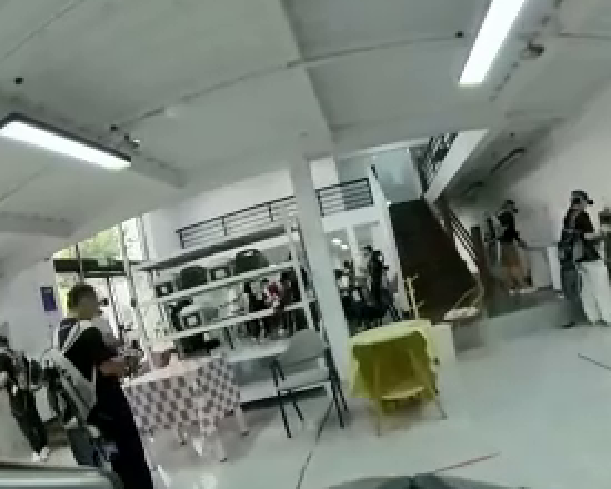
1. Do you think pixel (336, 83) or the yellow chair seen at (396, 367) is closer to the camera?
Looks like the yellow chair seen at (396, 367).
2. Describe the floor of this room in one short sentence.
The floor is pale, smooth and slightly shiny.
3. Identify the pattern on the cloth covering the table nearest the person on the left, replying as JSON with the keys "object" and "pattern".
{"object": "tablecloth", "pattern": "checkered"}
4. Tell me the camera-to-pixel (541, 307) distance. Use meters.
Somewhere near 3.3 m.
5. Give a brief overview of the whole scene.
This is a tilted view of a large, bright indoor room with several people standing around, some of them wearing backpacks. Tables and chairs are set out in the middle, in front of a tall set of open shelves. A staircase rises toward the back, and long light fixtures hang from the ceiling.
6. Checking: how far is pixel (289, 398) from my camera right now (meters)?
3.5 m or so.
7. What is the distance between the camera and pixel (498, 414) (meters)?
Roughly 1.8 m from the viewpoint.
